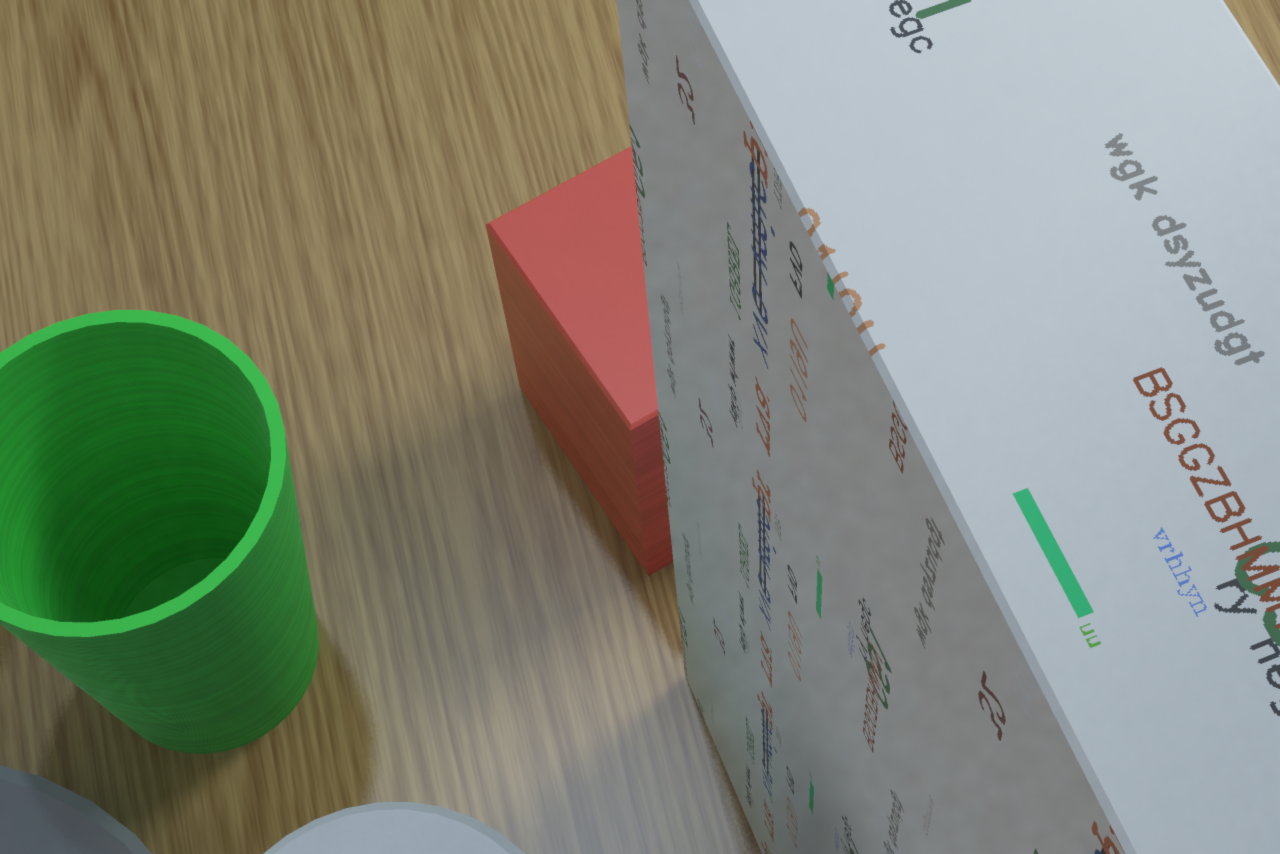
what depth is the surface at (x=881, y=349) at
24.3 cm.

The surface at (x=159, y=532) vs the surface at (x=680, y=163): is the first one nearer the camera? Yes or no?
No.

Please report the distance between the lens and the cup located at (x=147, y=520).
53.2 cm.

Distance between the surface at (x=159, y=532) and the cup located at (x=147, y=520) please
0.6 cm.

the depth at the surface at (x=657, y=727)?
52.8 cm.

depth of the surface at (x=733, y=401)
33.7 cm.

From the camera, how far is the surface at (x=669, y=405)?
40.2 cm.

